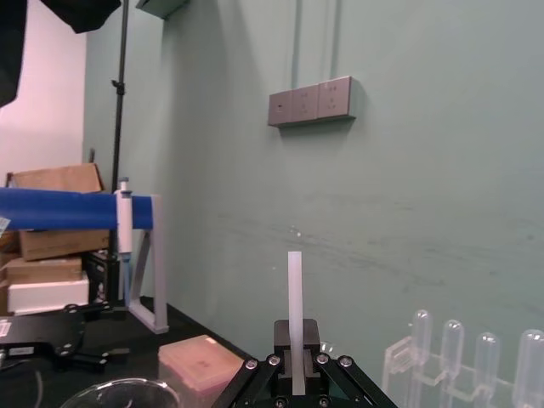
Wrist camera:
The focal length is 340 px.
**Question:** From this vantage point, how far off is the surface at (168, 153)? Report lengths in meters.
**Answer:** 1.447 m

**Question:** Estimate the camera's range to the surface at (222, 32). Report lengths in meters.
**Answer:** 1.182 m

**Question:** Distance, the surface at (222, 32) to the surface at (138, 280)? Report lengths in meters.
**Answer:** 0.903 m

**Question:** how far away is the surface at (146, 257) from the camera in this shot
Report lengths in meters.
**Answer:** 0.753 m

**Question:** For this photo, is the surface at (138, 280) or the surface at (503, 43) closer to the camera?
**Answer:** the surface at (503, 43)

**Question:** depth from camera for the surface at (4, 269)
Report lengths in meters.
**Answer:** 1.526 m

**Question:** Q: distance between the surface at (168, 153) and the surface at (503, 43)? Report lengths in meters.
**Answer:** 1.225 m

